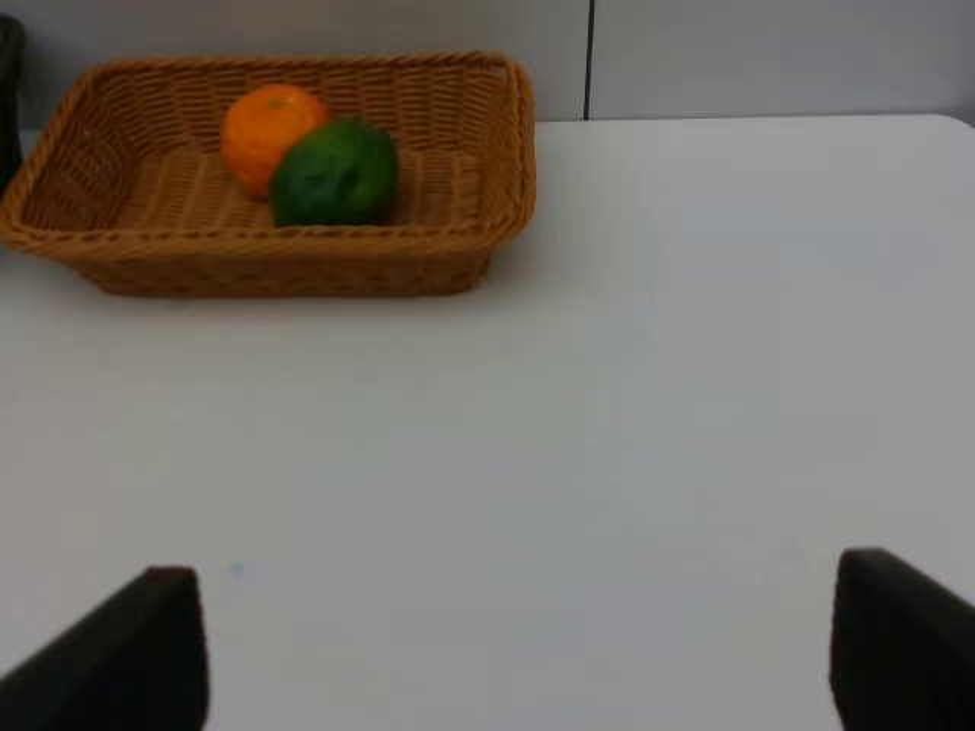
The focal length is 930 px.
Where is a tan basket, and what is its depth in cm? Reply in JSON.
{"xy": [127, 197], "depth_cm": 62.0}
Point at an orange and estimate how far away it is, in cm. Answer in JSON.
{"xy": [276, 114], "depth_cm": 57.6}
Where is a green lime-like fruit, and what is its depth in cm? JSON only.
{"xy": [337, 175], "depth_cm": 52.3}
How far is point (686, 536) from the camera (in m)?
0.43
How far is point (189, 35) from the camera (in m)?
0.64
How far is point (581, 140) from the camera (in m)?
0.66
